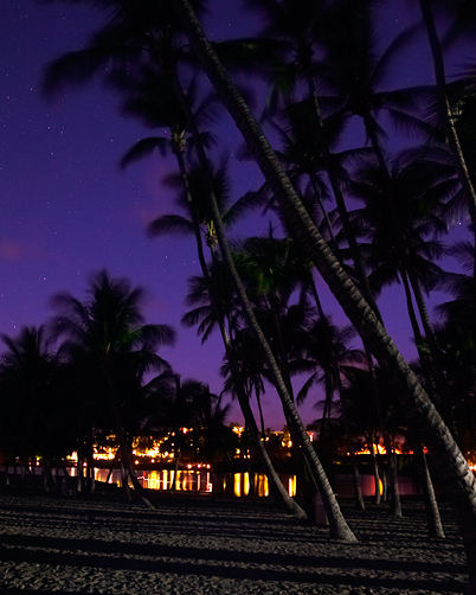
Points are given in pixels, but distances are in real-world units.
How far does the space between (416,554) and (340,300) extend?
6395 millimetres

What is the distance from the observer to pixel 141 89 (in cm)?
1554

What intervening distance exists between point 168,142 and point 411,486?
29.3m

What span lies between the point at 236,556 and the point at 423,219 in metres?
13.8

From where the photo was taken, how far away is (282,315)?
2732cm

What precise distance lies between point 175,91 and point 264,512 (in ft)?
48.2

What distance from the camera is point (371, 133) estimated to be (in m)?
14.6

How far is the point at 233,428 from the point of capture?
149 ft

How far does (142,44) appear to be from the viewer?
14.1 meters

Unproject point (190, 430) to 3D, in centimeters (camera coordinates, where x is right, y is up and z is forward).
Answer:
(-383, -1067, 4409)

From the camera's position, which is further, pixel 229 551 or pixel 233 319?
pixel 233 319

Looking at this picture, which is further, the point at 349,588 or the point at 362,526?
the point at 362,526

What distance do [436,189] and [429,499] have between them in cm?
1055

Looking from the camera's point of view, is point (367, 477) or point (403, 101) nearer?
point (403, 101)

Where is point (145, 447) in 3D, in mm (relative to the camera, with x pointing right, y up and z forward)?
(-8208, -13245, 48733)

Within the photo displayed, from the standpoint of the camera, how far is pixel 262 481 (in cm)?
3588

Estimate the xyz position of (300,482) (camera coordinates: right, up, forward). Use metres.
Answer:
(3.15, -9.38, 27.87)

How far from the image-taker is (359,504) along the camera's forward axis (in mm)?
22196

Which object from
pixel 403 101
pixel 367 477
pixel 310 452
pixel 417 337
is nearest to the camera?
pixel 310 452

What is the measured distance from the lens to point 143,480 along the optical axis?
53.7 meters

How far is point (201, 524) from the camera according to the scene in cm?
1560

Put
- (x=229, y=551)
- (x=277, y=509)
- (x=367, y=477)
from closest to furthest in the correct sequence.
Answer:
(x=229, y=551) → (x=277, y=509) → (x=367, y=477)

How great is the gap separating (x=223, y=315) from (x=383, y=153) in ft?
26.6
